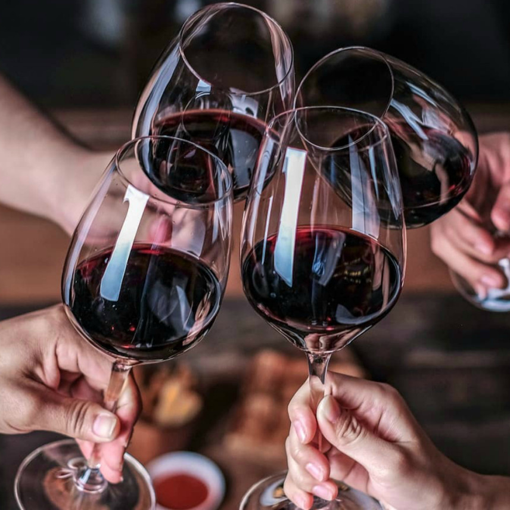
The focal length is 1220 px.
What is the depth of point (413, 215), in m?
0.709
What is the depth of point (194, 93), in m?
0.663
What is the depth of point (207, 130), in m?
0.664
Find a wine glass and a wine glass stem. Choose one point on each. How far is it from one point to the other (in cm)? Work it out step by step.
Wine glass: pixel (407, 121), depth ≈ 68.5 cm
Wine glass stem: pixel (110, 404), depth ≈ 67.8 cm
Difference across the image ≈ 23.0 cm
Depth difference = 68.5 - 67.8 = 0.7 cm
Distance = sqrt(difference across the image^2 + depth difference^2) = sqrt(23.0^2 + 0.7^2) = 23.0 cm
